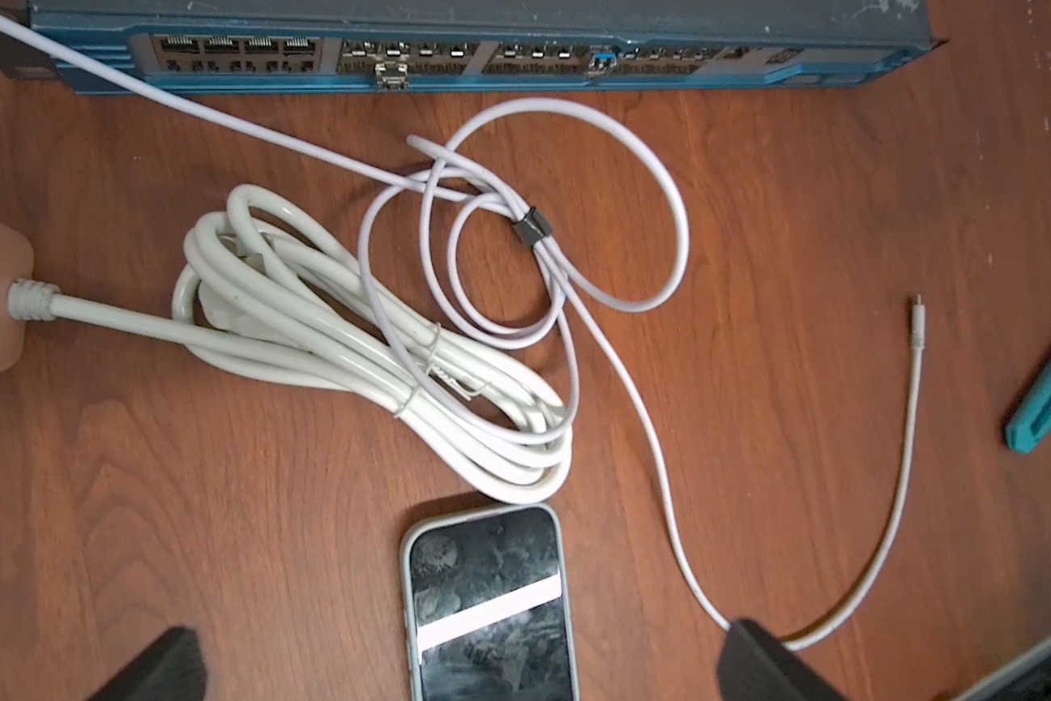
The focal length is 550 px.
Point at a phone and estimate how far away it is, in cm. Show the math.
Location: (487, 602)
Opposite edges: (411, 667), (573, 651)
Apparent size = √((573 − 411)² + (667 − 651)²) = 163 px
Physical size ≈ 7.6 cm
Distance from the camera = focal length × physical size ÷ apparent size = 550 × 7.6 ÷ 163 = 25.6 cm
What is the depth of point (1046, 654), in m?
0.38
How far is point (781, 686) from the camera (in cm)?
7.8
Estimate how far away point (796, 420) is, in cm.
31.6
